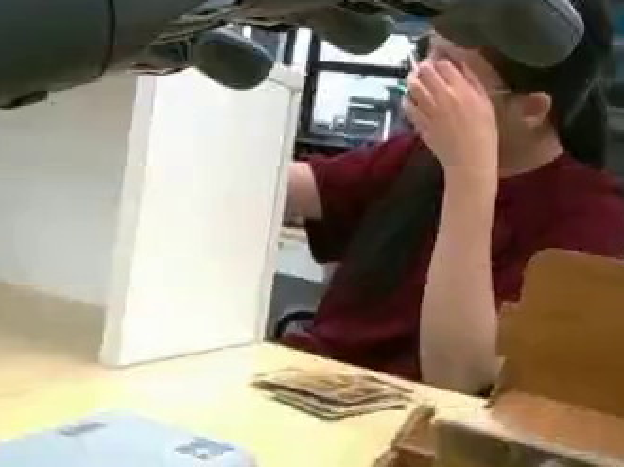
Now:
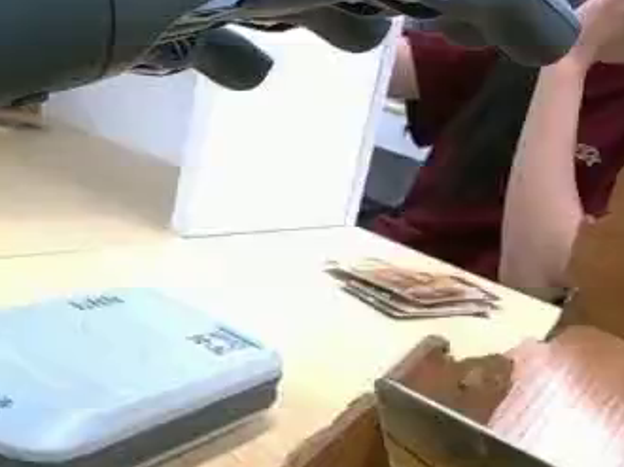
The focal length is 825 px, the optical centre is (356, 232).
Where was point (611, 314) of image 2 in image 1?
[535, 377]
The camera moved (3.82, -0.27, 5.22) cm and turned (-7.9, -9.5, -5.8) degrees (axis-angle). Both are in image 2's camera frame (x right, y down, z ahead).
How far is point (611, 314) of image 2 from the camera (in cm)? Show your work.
Match in image 1: (535, 377)
Lens distortion: small
With the camera's turn undone = (535, 377) rotated by (7.9, 9.5, 5.8) degrees = (670, 291)
Shift in x = 670 - 611 = 59 px
Pixels from centre = 670 - 356 = 314 px
Depth = (focal length * move right - pixels from centre * move ahead) / shift = (825 * 3.82 - 314 * 5.22) / 59 = (3151.5 - 1639.08) / 59 = 1512.42 / 59 = 25.6 cm
